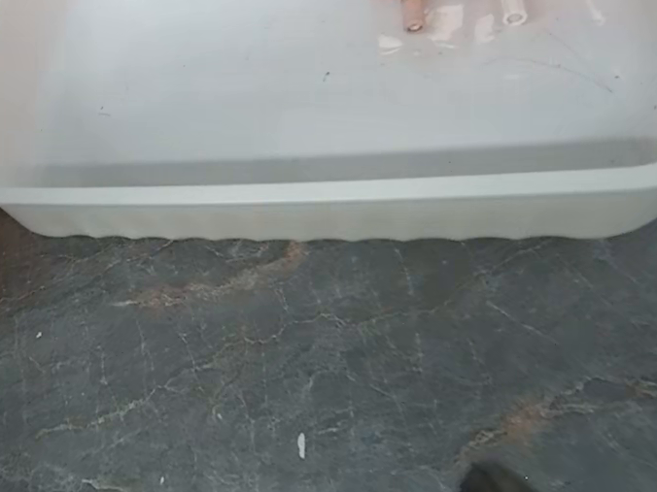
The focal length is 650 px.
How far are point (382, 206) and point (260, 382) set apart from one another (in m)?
0.099

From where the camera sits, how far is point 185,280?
0.336m

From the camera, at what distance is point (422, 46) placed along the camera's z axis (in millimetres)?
375

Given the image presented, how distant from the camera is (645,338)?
30.5 centimetres

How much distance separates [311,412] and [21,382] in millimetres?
147

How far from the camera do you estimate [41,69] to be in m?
0.383

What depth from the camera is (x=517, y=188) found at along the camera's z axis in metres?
0.257

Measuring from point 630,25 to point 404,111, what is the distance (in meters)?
0.110

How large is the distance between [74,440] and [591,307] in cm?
23.0

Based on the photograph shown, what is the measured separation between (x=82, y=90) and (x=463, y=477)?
287mm

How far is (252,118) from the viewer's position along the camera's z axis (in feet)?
1.211

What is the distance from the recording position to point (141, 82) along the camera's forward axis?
0.392 meters

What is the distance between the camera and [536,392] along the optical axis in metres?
0.301

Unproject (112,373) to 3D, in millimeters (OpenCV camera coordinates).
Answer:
(-107, 59, 319)

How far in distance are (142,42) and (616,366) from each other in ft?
0.969

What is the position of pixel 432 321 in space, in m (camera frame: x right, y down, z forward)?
(0.039, 0.028, 0.316)

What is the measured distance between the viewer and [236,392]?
0.310m

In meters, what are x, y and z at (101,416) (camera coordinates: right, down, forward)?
(-0.109, 0.076, 0.310)
